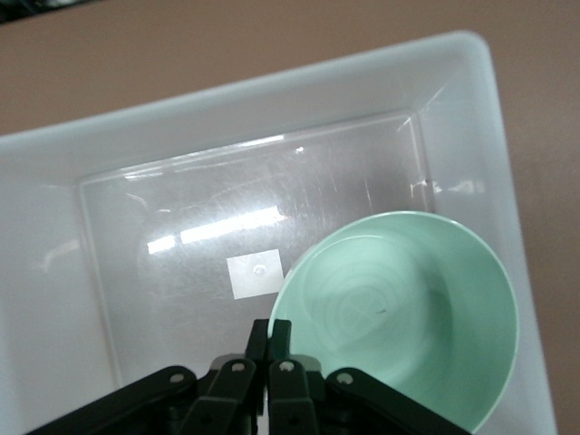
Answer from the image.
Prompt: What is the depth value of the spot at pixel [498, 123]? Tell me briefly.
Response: About 18.6 cm.

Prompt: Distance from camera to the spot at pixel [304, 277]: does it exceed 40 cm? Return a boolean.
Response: false

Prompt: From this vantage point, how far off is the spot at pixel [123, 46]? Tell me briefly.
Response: Around 29.6 cm.

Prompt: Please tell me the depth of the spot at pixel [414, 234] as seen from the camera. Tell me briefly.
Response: Around 18.4 cm.

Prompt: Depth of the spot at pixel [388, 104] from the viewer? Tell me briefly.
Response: That's 26.3 cm.

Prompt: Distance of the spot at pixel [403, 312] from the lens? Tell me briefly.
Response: I'd say 20.3 cm.

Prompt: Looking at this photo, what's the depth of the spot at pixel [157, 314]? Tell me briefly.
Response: I'd say 30.1 cm.

